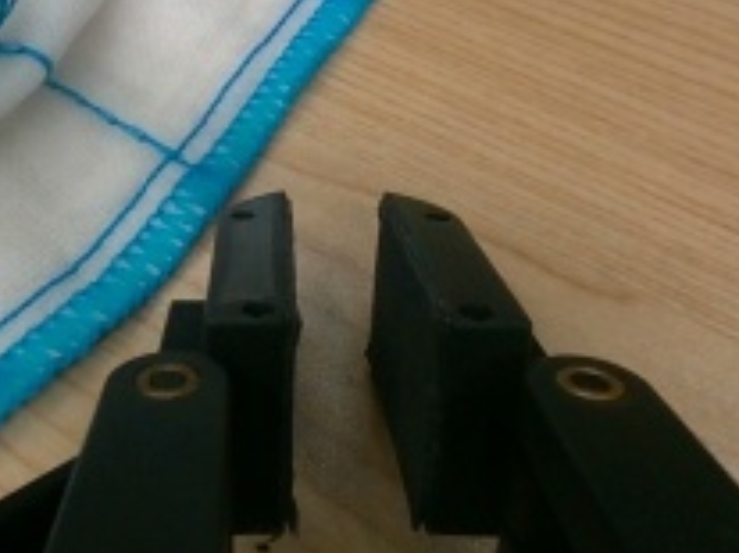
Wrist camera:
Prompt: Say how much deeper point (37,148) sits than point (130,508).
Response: It's 67 mm deeper.

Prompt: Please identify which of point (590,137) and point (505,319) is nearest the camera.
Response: Point (505,319) is closer.

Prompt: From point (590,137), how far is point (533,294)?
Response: Roughly 32 mm in a straight line.

